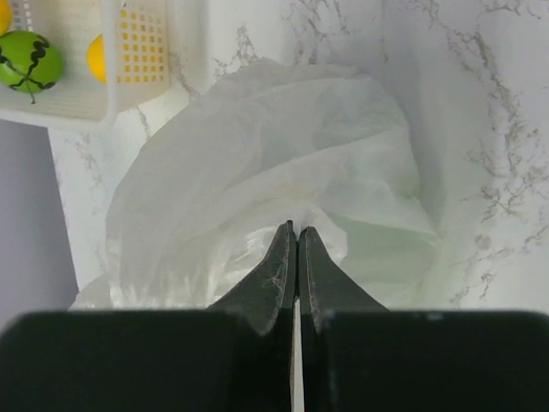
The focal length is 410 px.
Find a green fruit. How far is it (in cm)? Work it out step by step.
Pixel: (25, 62)
Edge pixels: (9, 86), (42, 36)
Apparent size = sqrt((42 - 9)**2 + (86 - 36)**2) = 60 px
Real size ~ 8.0 cm
Distance = focal length * real size / apparent size = 410 * 8.0 / 60 = 54.7 cm
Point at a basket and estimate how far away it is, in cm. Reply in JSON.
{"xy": [121, 4], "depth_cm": 38.7}
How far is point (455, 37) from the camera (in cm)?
31.4
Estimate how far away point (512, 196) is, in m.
0.316
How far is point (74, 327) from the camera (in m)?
0.033
